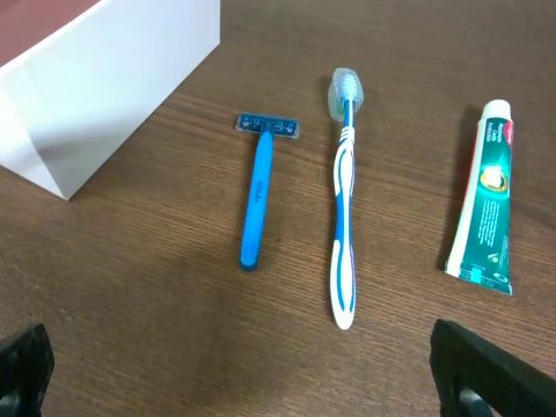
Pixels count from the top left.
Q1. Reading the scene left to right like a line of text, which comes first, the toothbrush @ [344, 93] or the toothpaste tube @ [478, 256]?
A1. the toothbrush

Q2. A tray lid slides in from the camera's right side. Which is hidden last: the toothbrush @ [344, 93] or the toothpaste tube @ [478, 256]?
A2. the toothbrush

